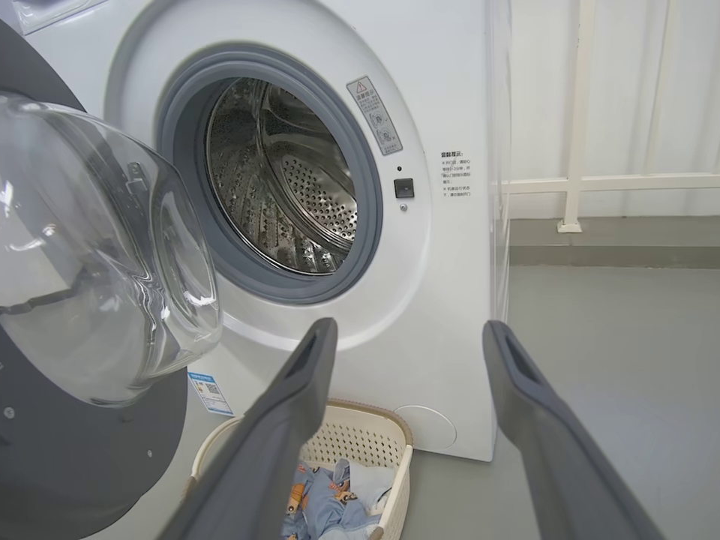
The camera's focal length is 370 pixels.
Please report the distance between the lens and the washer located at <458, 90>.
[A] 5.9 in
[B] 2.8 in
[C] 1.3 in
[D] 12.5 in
[D]
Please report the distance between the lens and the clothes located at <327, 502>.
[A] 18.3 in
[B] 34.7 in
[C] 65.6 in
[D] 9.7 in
[A]
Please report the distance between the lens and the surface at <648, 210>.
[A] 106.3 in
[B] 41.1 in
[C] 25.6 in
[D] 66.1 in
[B]
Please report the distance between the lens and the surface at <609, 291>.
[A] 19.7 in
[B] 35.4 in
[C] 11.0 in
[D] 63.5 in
[B]
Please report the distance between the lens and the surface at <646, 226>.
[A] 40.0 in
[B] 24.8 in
[A]
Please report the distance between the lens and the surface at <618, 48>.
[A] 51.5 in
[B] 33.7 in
[B]
